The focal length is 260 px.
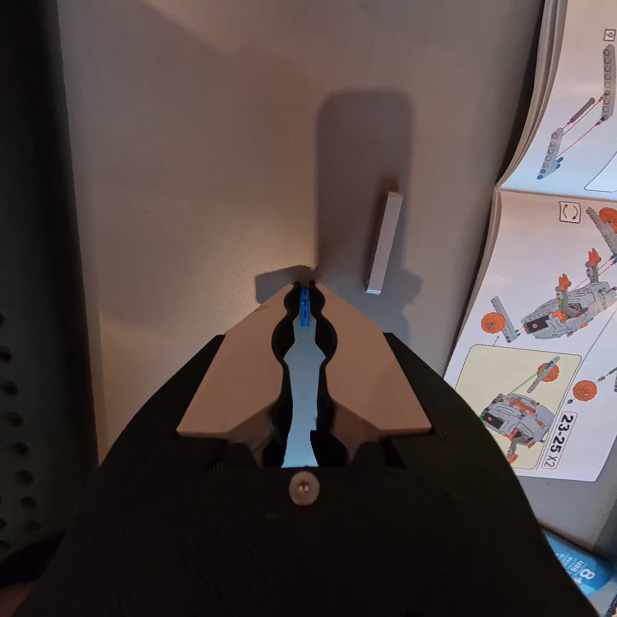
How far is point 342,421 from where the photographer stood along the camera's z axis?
6.9 centimetres

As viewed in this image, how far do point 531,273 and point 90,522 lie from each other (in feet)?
0.651

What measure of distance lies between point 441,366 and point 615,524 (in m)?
0.199

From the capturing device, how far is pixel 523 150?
0.406 ft

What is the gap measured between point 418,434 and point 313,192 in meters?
0.124

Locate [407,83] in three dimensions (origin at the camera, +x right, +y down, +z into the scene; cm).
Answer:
(4.9, -11.1, 12.8)

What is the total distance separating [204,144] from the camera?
0.444 feet

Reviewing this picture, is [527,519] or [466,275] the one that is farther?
[466,275]

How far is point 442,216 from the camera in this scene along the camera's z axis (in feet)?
0.472

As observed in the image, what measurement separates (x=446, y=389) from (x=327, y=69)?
15.3 cm

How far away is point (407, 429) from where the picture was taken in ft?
0.211

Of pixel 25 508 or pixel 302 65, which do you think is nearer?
pixel 302 65

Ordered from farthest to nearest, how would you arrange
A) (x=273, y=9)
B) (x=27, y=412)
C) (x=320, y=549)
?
1. (x=27, y=412)
2. (x=273, y=9)
3. (x=320, y=549)

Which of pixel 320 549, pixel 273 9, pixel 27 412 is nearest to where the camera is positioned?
pixel 320 549

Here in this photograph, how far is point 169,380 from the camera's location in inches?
3.07

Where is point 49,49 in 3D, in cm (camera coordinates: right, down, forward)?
(-12.3, -12.3, 12.3)

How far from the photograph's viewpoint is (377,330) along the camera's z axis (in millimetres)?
98

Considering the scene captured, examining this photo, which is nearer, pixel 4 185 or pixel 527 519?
pixel 527 519

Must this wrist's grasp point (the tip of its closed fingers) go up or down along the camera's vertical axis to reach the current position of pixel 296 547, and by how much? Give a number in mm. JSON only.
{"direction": "down", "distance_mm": 53}

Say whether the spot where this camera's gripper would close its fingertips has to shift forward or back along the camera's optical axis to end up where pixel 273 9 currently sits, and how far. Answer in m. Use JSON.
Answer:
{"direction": "back", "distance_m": 0.032}

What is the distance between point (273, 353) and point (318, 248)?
0.081m

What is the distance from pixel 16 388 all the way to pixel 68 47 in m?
0.180

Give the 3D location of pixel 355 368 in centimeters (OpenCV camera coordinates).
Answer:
(1.5, 1.9, 8.2)

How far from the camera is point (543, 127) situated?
0.116 meters

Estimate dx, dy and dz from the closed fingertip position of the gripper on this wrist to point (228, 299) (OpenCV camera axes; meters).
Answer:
(-0.047, 0.007, 0.003)

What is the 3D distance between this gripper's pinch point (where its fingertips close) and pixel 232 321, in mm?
51

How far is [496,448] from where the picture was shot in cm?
6.0
